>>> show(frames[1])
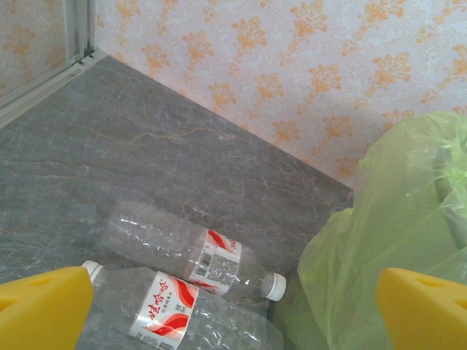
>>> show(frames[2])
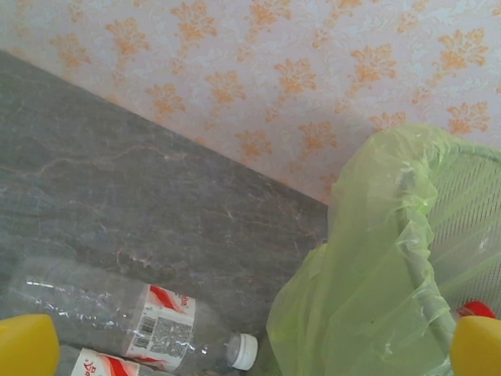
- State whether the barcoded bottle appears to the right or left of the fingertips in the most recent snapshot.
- left
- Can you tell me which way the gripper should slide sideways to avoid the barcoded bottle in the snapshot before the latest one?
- right
